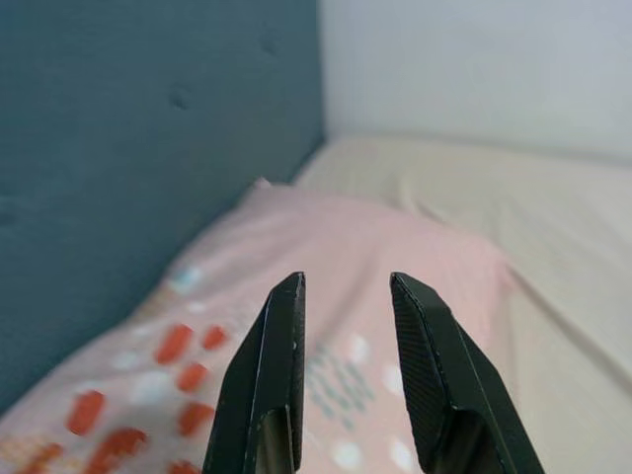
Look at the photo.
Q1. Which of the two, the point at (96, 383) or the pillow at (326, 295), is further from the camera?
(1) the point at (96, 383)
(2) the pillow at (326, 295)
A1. (2)

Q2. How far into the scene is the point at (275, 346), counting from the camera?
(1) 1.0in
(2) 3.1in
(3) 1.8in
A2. (2)

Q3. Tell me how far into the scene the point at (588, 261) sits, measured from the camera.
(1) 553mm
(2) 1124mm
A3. (1)

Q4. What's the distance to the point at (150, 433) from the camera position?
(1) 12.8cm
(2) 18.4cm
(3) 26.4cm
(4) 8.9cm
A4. (3)

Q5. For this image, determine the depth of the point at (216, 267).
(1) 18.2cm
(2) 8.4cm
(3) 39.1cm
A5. (3)

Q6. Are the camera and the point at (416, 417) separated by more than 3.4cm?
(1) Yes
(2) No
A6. (1)

